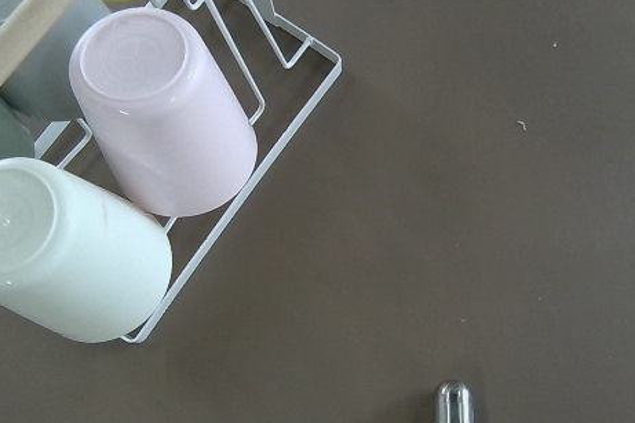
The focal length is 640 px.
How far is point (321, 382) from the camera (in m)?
0.405
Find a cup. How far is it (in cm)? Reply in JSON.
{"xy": [172, 131], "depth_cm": 27.8}
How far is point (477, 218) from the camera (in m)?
0.425
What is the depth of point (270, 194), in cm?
42.6
